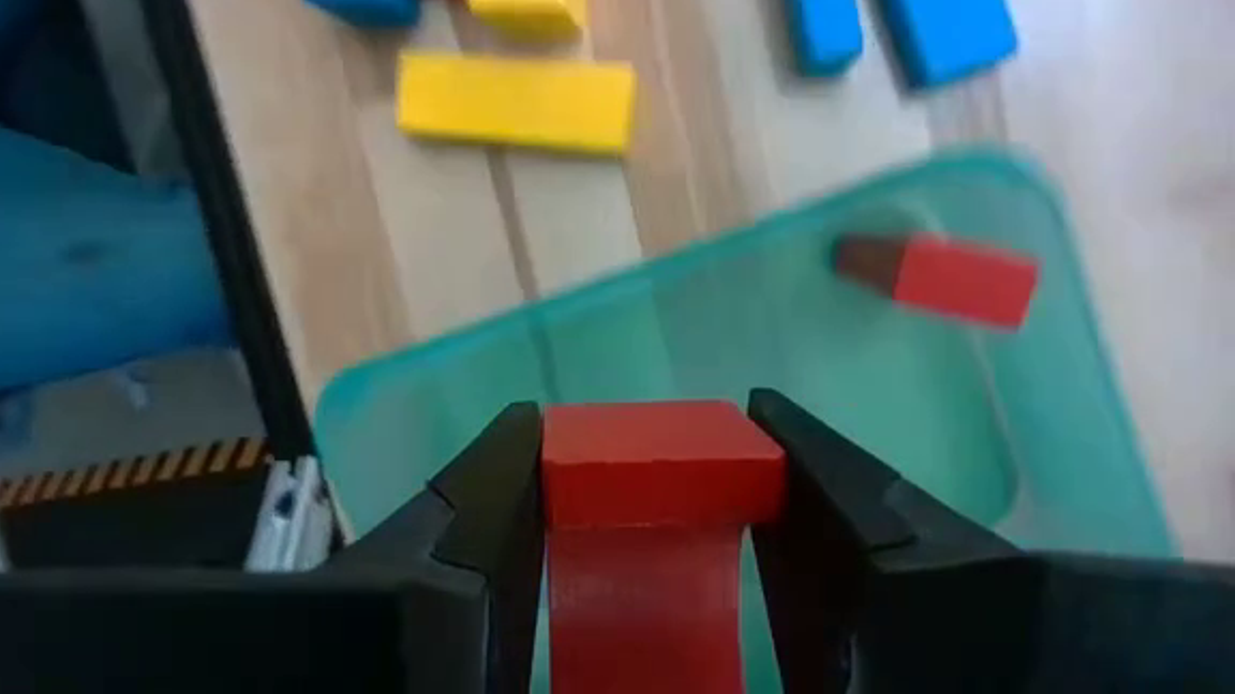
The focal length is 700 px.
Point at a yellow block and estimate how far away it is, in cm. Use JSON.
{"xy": [537, 103], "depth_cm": 20.9}
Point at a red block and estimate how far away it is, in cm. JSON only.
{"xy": [965, 279], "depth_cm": 13.0}
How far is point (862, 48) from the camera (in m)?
0.180
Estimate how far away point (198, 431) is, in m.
1.261
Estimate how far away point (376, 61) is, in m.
0.237
